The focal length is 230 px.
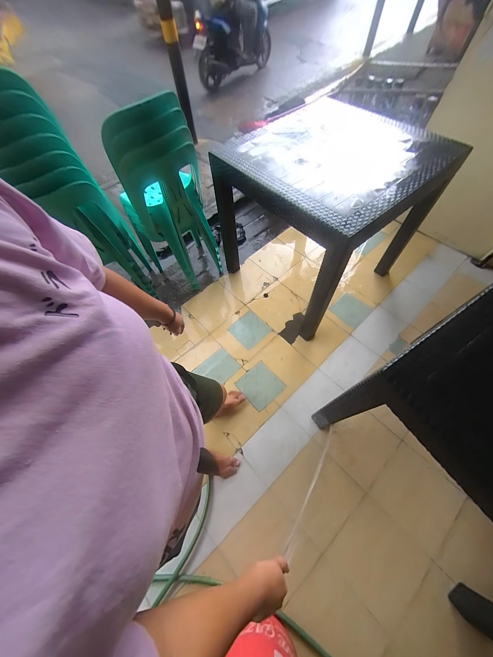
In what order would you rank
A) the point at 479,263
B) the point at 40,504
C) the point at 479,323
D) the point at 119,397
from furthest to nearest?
the point at 479,263
the point at 479,323
the point at 119,397
the point at 40,504

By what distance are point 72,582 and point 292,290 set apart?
1626 millimetres

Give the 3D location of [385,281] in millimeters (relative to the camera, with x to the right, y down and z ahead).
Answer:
(1019, -348, 1703)

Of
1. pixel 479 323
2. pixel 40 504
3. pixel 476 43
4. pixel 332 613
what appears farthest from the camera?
pixel 476 43

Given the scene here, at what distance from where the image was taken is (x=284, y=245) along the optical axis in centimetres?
204.6

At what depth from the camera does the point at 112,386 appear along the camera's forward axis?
0.18 m

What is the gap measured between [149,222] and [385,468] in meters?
1.84

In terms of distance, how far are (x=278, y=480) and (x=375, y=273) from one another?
154.5 cm

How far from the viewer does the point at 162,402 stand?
22.8 centimetres

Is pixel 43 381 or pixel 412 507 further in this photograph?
pixel 412 507

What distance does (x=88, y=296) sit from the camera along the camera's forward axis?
0.612 feet

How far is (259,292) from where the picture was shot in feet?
5.44

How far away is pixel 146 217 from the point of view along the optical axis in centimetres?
139.3

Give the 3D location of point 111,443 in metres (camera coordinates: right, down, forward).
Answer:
(-0.095, 0.081, 0.164)

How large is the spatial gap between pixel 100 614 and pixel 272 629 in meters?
1.03

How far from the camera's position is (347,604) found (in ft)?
2.98

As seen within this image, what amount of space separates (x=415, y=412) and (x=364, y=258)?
5.142 feet

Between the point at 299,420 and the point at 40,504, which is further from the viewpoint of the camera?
the point at 299,420

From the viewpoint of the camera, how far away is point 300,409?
1192mm

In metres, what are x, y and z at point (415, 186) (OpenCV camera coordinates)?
(0.639, -0.535, 0.877)

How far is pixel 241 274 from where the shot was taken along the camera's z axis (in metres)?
1.73

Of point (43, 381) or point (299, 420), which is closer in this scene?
point (43, 381)

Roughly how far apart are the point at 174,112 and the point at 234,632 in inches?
63.09
